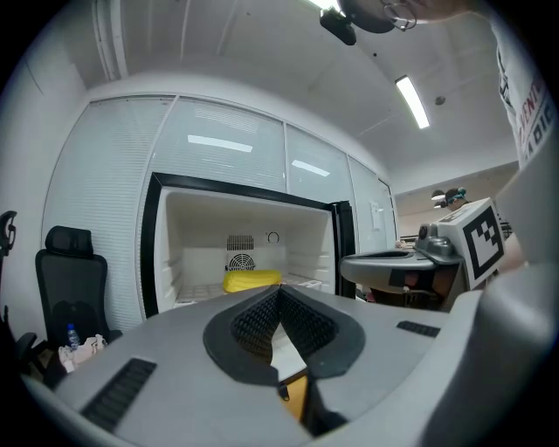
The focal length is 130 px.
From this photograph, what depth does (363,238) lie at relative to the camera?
1.65 metres

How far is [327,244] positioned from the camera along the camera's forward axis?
33.3 centimetres

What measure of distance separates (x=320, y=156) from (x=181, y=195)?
63.14 inches

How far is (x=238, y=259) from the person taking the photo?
376mm

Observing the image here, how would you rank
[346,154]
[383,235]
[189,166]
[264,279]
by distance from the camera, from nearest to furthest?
[264,279] → [189,166] → [346,154] → [383,235]

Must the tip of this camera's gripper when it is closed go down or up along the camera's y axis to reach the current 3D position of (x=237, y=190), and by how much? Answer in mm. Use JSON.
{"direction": "up", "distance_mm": 105}

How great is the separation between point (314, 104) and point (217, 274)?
252.1cm

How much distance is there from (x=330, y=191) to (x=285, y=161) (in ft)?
2.06

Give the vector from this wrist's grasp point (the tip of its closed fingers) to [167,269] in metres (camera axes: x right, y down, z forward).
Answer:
(-0.180, 0.020, 0.051)

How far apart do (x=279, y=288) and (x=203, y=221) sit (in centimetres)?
27.2

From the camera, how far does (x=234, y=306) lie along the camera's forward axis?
2.78 inches

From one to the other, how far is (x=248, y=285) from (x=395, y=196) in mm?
4104

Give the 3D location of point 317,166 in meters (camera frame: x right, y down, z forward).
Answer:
(0.429, -0.619, 1.369)

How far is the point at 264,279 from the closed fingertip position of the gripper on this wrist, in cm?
18.5

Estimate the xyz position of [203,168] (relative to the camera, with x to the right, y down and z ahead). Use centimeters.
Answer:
(-51.9, -36.4, 79.5)

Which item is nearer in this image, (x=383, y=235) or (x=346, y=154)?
(x=346, y=154)

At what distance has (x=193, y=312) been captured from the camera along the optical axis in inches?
2.34

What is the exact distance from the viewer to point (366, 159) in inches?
86.66

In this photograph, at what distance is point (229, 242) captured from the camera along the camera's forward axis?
0.38 metres

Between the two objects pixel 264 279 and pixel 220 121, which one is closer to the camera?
pixel 264 279

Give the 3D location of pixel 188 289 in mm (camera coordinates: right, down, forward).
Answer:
(-225, 168, 268)

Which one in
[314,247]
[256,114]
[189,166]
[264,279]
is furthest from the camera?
[256,114]

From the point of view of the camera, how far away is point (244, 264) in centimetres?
38.5

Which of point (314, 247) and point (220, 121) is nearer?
point (314, 247)

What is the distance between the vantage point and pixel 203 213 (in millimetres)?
246

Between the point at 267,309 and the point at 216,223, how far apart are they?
31.9 centimetres

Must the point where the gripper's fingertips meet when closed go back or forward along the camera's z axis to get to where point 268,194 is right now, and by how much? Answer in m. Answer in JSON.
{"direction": "forward", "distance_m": 0.134}
